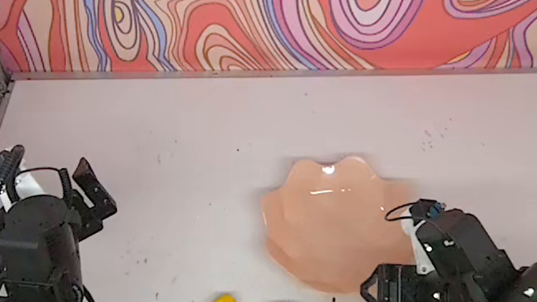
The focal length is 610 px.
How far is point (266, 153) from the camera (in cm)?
111.1
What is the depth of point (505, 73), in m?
1.277
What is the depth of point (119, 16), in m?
1.178
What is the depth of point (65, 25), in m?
1.189
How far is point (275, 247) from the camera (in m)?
0.946
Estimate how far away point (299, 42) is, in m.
1.234
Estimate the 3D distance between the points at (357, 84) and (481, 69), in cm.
26.8
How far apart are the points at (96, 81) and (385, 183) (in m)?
0.641
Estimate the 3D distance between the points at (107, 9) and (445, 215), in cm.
77.3
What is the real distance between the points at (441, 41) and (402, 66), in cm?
9.4
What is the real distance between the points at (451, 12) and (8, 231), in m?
0.920
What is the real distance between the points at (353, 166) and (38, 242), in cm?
58.6
